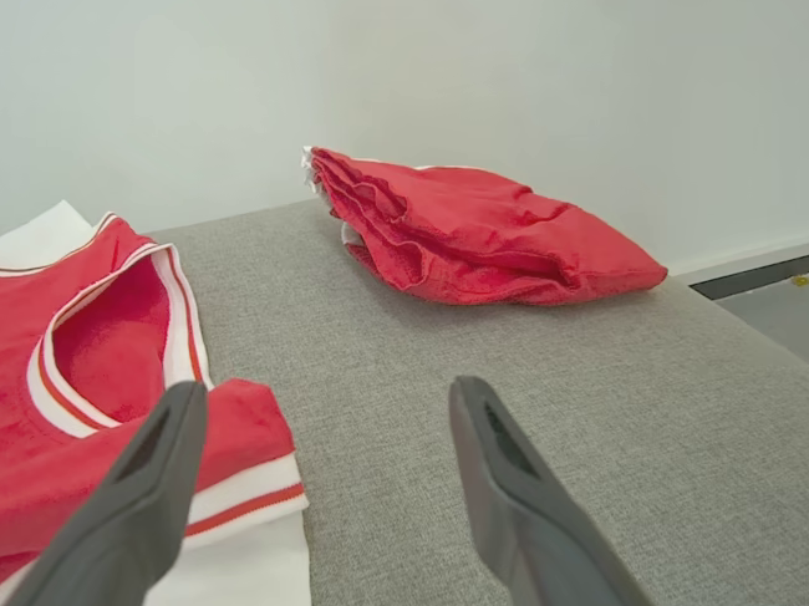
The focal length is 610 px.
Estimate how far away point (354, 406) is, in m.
0.257
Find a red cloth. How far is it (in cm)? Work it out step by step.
Position in the image: (473, 243)
Edge pixels: (343, 220), (655, 262)
Size in pixels = √((655 − 343)² + (262 − 220)²) = 315 px
Physical size ≈ 16.6 cm
Distance = focal length × physical size / size in pixels = 610 × 16.6 / 315 = 32.1 cm
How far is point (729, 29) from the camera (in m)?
0.681
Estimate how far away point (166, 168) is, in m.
0.596
